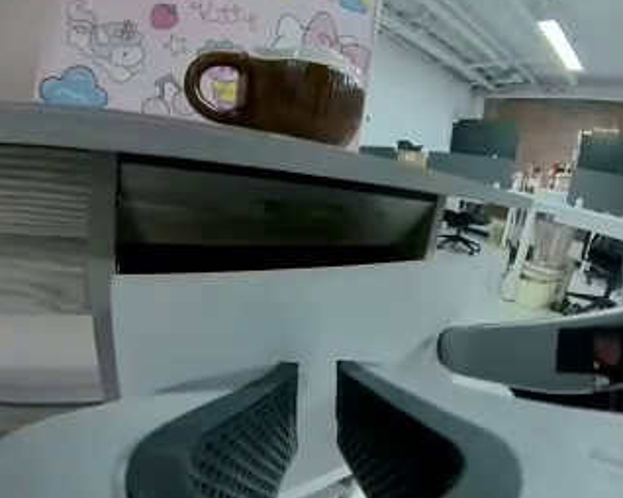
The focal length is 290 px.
Locate the brown mug and estimate the distance from the camera (millimeters).
[273, 93], 177mm
Give an estimate of the distance between the point at [430, 104] and the point at [414, 128]. Report lengths in millimeters.
distance from the point at [430, 104] to the point at [414, 128] is roughly 504mm
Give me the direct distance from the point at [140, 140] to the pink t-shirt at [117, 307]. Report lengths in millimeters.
There isn't a pink t-shirt in this view.
Okay, the point at [102, 202] versus the point at [212, 218]: which one's closer to the camera?
Between the point at [102, 202] and the point at [212, 218], the one that comes first in depth is the point at [102, 202].
